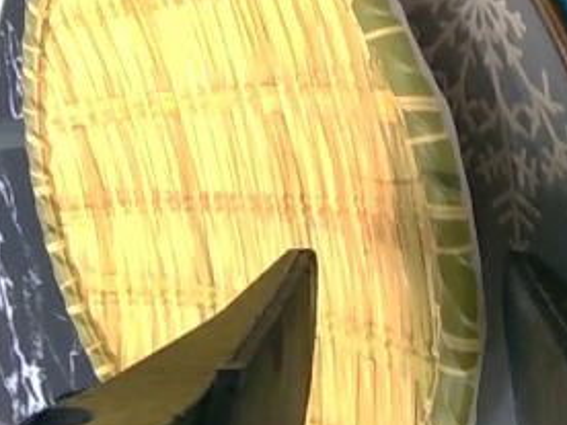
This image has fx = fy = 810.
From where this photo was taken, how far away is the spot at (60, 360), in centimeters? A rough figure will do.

44 centimetres

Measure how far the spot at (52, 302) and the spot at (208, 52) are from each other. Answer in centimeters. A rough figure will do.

27 centimetres

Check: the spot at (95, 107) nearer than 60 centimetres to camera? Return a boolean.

True

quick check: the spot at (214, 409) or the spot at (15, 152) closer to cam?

The spot at (214, 409)

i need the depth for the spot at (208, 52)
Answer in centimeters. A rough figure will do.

20 centimetres

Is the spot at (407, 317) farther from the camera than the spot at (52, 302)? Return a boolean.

False

